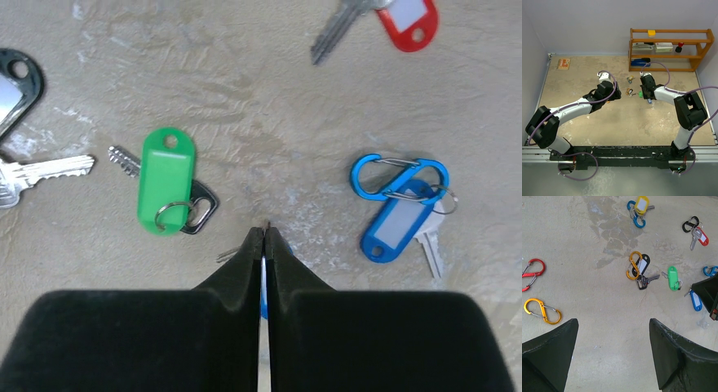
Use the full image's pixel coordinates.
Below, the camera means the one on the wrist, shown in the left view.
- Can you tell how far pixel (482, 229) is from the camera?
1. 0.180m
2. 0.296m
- 1.
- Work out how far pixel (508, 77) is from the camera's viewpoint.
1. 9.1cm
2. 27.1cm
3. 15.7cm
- 3.
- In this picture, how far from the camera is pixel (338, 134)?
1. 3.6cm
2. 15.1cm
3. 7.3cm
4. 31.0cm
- 2.
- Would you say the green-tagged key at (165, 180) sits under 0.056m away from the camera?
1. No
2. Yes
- 1.
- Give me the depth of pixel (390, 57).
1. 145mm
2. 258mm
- 1.
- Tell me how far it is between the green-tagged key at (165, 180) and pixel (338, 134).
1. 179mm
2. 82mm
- 2.
